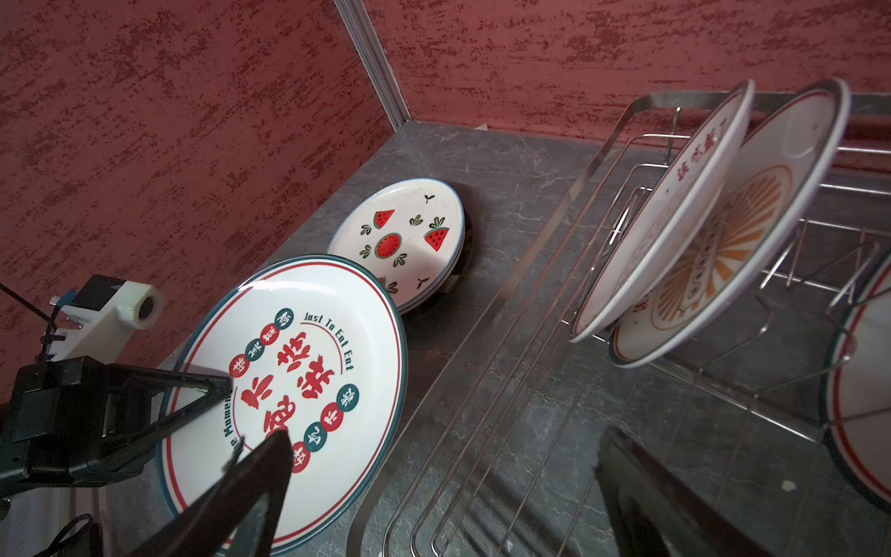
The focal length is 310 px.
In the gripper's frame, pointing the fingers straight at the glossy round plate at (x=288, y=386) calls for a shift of 126 mm to the left and 104 mm down.
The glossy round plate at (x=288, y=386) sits 257 mm from the camera.
